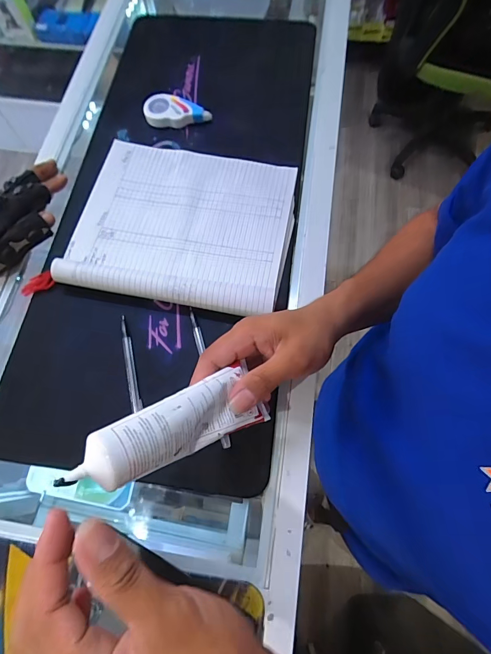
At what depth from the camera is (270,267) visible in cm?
40.5

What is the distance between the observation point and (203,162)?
46.8 cm

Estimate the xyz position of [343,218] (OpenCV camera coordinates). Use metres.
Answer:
(0.433, -0.480, 1.590)

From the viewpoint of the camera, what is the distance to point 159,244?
16.58 inches

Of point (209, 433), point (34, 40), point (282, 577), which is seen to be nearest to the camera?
point (209, 433)

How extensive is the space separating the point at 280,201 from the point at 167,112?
0.658 ft

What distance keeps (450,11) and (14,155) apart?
1.849 meters

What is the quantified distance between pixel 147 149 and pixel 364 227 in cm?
131.6

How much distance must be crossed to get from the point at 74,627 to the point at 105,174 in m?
0.444

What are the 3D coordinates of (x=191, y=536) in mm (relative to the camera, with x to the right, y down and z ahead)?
(-76, 296, 507)

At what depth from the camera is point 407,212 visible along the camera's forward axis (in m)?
1.620

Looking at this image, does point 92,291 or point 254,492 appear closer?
point 254,492

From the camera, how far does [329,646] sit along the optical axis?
1.077 metres

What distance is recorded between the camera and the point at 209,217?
1.416ft

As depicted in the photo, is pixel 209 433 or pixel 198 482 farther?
pixel 198 482

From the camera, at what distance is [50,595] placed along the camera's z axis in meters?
0.182

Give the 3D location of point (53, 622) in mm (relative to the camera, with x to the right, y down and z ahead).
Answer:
(-94, 144, 176)

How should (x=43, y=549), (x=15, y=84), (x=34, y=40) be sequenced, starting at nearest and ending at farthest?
(x=43, y=549), (x=34, y=40), (x=15, y=84)

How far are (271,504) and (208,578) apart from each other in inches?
3.23

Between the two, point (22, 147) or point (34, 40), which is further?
point (22, 147)

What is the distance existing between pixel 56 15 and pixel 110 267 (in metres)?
1.143

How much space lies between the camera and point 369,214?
160.7 centimetres

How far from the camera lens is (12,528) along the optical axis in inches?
13.43
